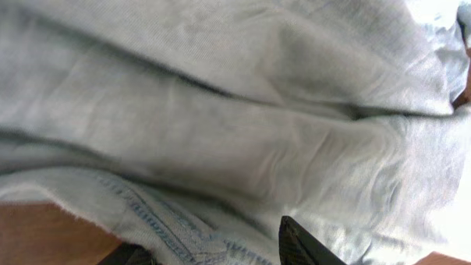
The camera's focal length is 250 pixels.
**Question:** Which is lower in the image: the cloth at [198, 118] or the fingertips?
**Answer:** the fingertips

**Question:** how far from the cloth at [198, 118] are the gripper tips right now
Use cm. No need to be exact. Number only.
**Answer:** 4

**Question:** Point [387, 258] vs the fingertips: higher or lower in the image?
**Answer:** lower

